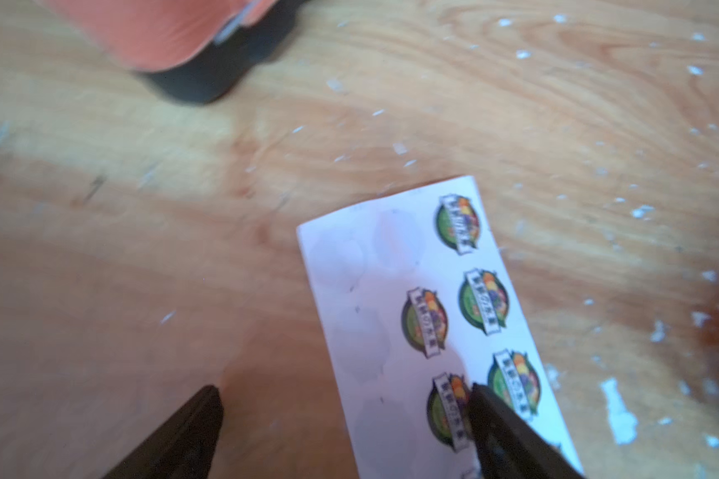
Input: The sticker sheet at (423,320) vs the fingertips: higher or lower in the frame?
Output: higher
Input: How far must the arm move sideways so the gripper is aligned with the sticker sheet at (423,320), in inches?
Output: 1.2 inches to the right
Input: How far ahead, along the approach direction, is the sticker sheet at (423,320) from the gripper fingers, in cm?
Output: 1.9 centimetres
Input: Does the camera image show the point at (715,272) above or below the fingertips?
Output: above
